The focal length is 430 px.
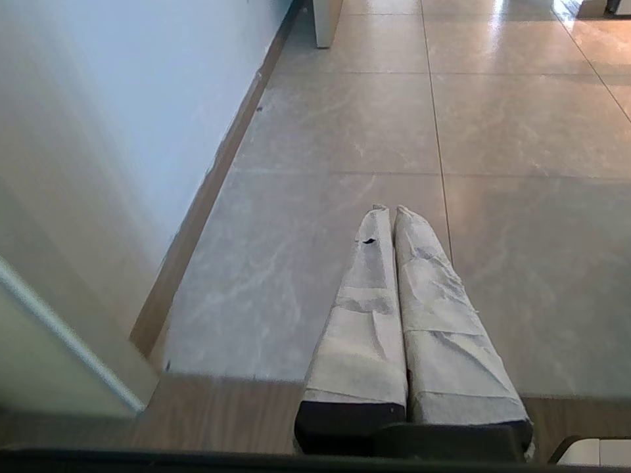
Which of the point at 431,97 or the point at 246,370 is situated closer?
the point at 246,370

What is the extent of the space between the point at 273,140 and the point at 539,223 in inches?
31.23

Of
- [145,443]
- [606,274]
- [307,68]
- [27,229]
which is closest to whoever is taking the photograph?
[27,229]

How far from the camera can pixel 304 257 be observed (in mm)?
987

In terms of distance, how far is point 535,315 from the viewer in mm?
824

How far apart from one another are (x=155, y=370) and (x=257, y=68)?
1.099 m

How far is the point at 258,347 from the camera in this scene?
2.734ft

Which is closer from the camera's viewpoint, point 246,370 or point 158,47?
point 246,370

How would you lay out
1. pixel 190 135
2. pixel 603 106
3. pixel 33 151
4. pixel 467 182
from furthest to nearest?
pixel 603 106 → pixel 467 182 → pixel 190 135 → pixel 33 151

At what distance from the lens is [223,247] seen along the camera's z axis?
1.029 meters

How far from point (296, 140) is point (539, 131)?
747 mm

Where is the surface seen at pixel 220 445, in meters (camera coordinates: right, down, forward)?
(-0.155, 0.344, 0.707)

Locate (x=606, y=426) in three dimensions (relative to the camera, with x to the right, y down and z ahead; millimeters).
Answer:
(484, 317, 667)

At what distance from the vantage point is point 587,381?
0.721 m

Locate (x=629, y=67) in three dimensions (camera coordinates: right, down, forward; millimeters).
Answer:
(1165, -628, 1501)

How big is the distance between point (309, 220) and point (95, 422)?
0.598 metres

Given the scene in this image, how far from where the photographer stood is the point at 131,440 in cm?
73.2

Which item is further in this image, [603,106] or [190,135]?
[603,106]

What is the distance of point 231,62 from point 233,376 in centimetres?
91.2

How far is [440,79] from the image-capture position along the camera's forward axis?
1536 mm

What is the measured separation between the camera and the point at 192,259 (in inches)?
39.88

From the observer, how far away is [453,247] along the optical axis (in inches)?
37.85

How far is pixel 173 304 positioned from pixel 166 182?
25.6cm
